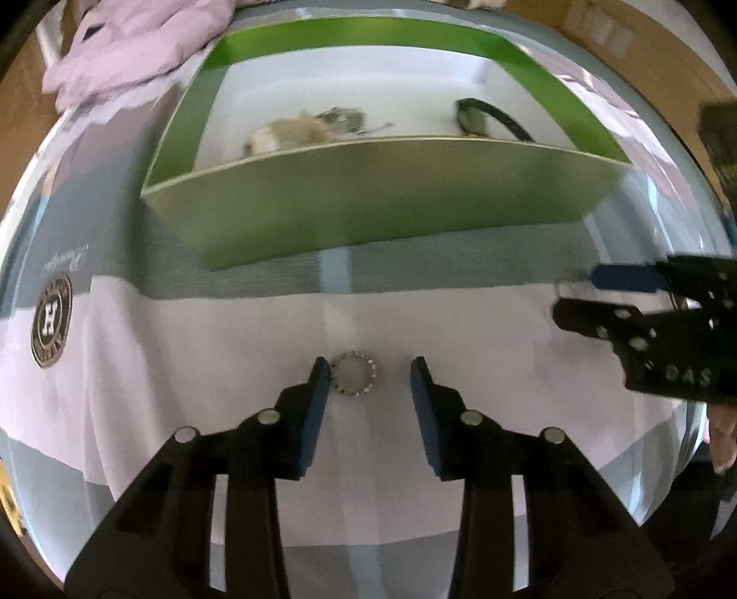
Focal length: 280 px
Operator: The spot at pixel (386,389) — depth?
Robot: Around 12.9 cm.
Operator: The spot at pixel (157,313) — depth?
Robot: Around 13.1 cm.
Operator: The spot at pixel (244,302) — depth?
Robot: Around 13.9 cm.
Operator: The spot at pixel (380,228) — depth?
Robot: Around 14.4 cm.
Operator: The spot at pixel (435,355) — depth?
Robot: Around 13.6 cm.
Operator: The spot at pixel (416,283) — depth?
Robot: Around 14.9 cm.
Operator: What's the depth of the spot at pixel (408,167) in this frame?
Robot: Maybe 10.4 cm.
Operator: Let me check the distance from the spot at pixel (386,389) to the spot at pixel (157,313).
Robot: It's about 13.6 cm.
